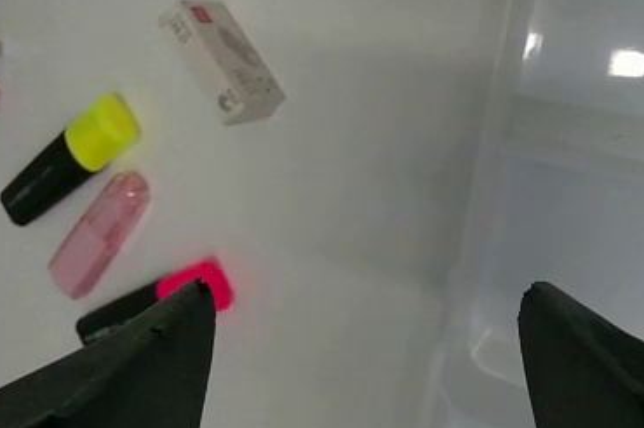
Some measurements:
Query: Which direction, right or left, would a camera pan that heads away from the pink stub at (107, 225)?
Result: Right
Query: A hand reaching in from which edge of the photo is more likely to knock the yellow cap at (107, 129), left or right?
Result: Left
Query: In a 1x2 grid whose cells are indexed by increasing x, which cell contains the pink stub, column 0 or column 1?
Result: Column 0
